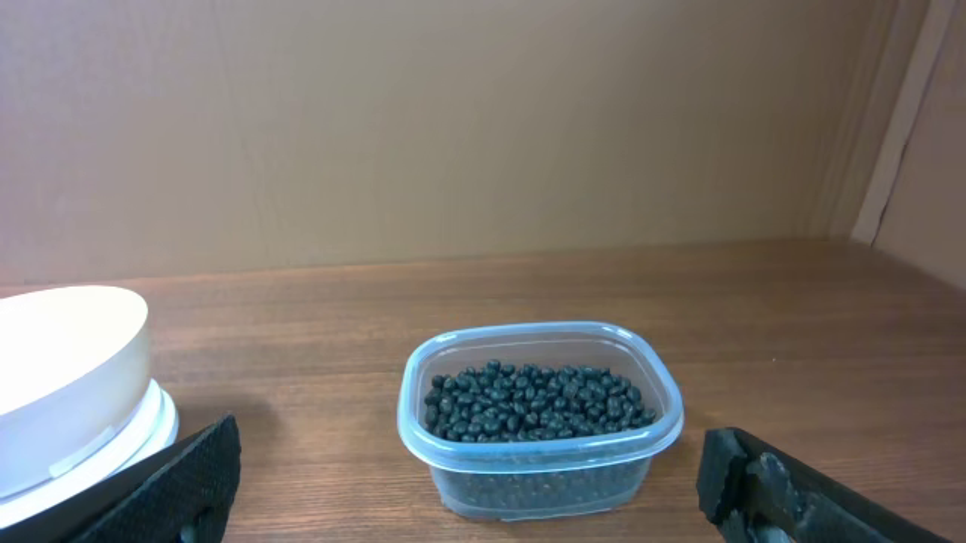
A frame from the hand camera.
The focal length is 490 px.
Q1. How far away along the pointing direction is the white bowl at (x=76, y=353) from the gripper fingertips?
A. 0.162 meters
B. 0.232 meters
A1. B. 0.232 meters

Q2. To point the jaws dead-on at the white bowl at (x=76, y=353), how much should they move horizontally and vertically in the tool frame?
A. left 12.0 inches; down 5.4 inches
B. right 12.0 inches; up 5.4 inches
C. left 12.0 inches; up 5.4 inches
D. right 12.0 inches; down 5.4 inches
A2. A. left 12.0 inches; down 5.4 inches

